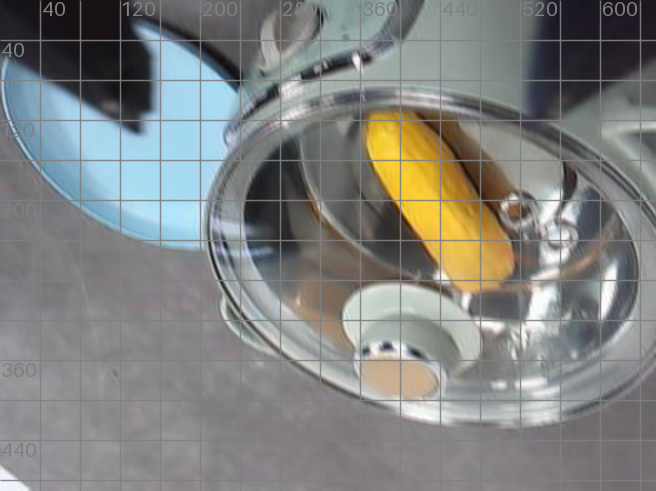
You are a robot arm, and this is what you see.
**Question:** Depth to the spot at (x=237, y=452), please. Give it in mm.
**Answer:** 916 mm

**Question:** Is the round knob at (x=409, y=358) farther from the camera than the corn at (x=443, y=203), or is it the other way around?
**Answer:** the corn

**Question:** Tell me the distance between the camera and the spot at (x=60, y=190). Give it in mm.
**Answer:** 630 mm

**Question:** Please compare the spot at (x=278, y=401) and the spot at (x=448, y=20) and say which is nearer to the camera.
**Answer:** the spot at (x=448, y=20)

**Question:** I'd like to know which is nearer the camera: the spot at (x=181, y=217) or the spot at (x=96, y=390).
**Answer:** the spot at (x=181, y=217)

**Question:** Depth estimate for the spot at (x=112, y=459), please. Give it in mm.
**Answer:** 1023 mm

